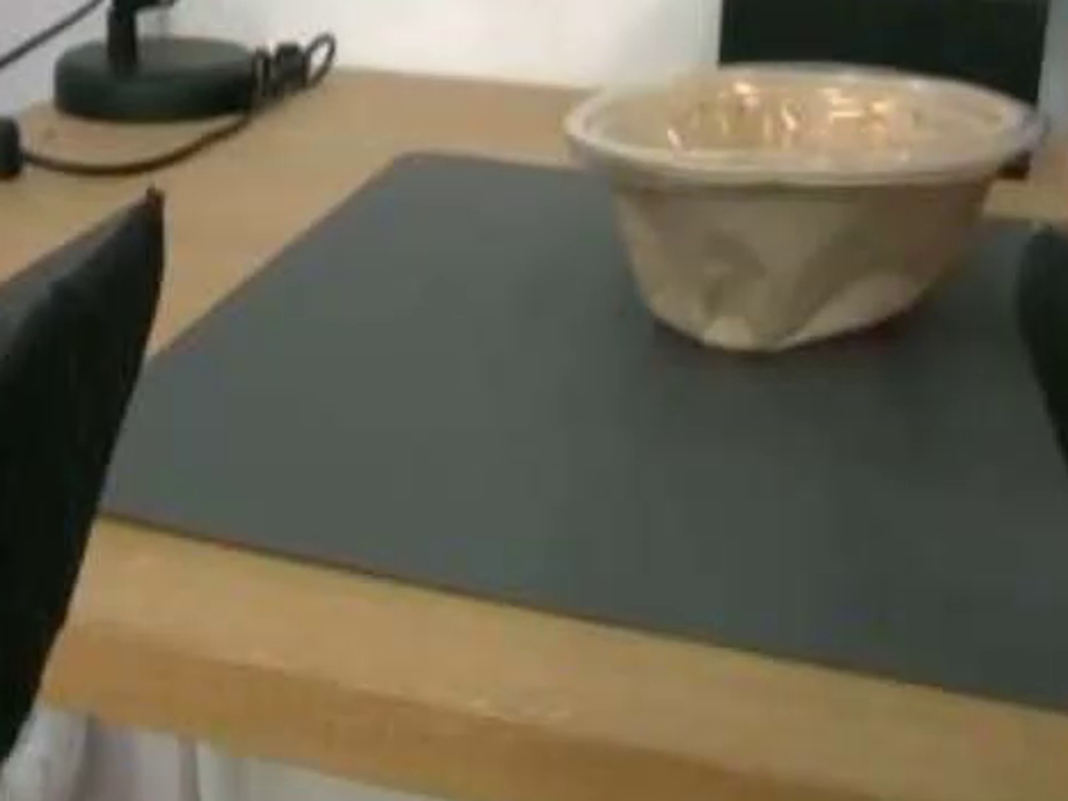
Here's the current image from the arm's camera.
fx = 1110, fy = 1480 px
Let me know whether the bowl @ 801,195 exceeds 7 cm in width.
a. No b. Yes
b.
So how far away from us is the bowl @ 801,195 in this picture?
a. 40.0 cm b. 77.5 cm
a.
